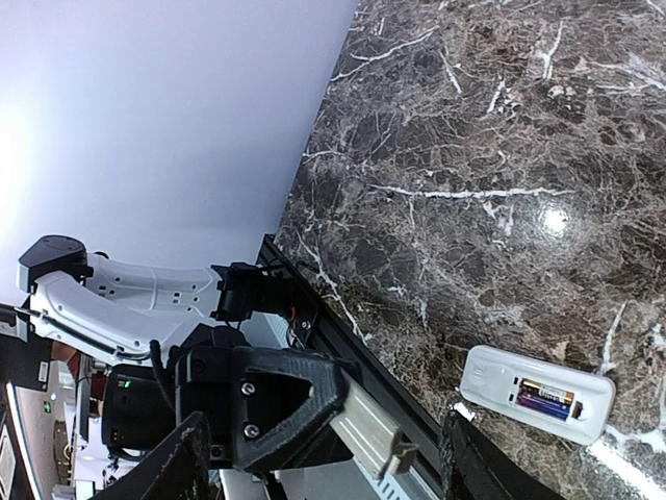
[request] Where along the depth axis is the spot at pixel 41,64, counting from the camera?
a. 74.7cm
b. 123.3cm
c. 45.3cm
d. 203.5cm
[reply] c. 45.3cm
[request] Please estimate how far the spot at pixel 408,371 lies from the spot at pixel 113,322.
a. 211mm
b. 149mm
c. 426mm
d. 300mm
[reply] d. 300mm
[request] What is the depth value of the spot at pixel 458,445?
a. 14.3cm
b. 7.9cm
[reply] b. 7.9cm
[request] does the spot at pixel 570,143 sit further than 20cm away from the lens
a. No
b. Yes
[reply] b. Yes
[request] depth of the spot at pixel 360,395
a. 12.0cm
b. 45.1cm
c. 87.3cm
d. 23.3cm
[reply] a. 12.0cm
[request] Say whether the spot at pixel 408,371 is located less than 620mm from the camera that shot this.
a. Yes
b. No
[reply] a. Yes
